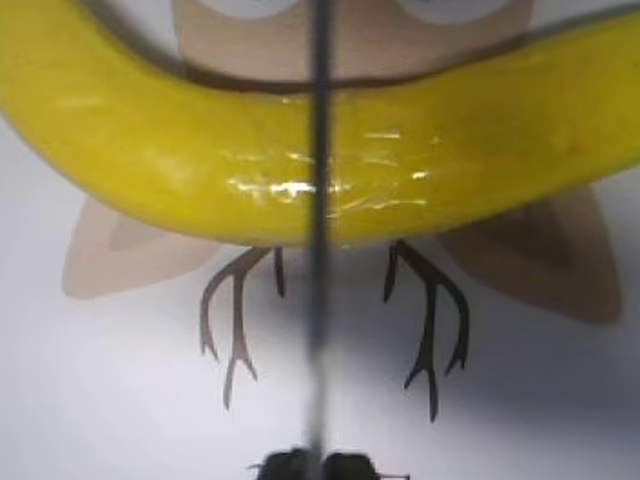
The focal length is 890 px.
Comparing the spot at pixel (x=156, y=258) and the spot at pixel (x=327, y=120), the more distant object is the spot at pixel (x=156, y=258).
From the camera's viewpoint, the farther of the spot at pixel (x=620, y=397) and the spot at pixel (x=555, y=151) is the spot at pixel (x=620, y=397).
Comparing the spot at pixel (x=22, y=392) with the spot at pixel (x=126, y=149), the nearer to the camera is the spot at pixel (x=126, y=149).
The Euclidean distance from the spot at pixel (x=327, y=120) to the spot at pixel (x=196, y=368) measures 3.1 inches.
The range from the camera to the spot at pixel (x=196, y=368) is 9.1 inches.
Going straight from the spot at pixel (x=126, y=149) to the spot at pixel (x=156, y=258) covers 1.7 inches.
